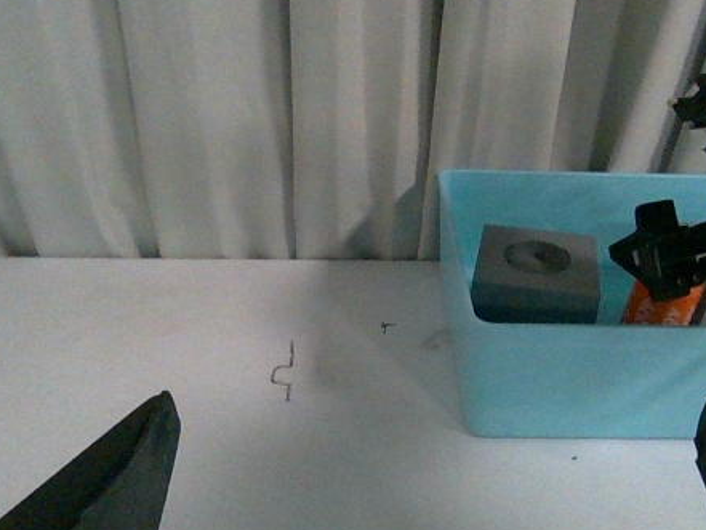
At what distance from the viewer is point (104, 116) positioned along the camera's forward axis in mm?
561

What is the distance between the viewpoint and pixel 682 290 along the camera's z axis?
0.385 metres

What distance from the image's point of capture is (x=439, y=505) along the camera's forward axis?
395 mm

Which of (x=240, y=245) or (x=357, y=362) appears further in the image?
(x=240, y=245)

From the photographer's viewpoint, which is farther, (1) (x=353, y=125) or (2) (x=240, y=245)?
(2) (x=240, y=245)

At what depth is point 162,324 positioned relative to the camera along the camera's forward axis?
0.555 m

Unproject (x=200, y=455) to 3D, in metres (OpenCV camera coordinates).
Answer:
(-0.102, 0.128, 0.431)

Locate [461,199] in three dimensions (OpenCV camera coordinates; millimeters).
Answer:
(100, -60, 584)

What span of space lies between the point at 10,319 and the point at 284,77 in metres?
0.317

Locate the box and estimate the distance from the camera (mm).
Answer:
(621,385), 403 mm

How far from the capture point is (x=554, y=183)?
22.67 inches

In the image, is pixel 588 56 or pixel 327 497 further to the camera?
pixel 588 56

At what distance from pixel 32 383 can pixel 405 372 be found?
288 mm

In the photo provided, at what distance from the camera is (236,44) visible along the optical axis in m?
0.519

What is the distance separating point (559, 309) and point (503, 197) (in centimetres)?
16.5

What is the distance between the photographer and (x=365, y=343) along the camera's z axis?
0.530m

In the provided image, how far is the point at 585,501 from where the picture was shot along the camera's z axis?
0.396 meters

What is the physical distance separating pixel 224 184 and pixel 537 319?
30.7 centimetres
